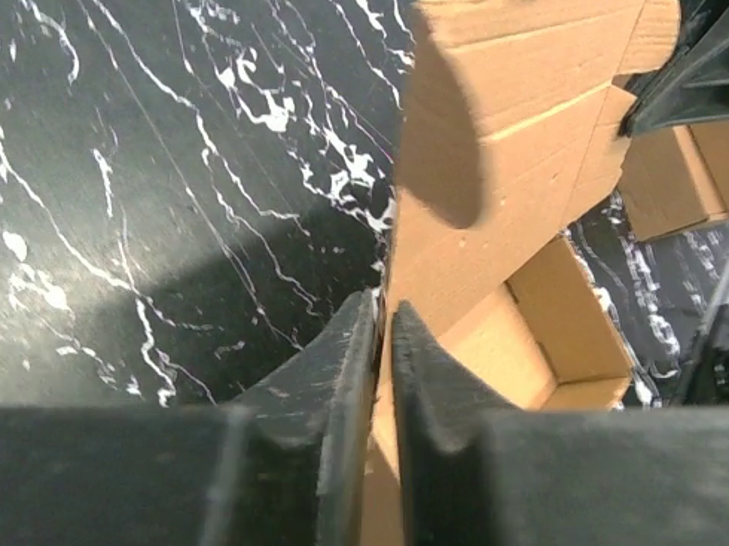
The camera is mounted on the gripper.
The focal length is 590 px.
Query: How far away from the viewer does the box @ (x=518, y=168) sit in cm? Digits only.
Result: 22.1
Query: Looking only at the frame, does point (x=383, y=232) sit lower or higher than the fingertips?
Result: higher
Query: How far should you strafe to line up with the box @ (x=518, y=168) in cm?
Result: 5.1 right
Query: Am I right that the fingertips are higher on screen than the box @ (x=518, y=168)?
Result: no
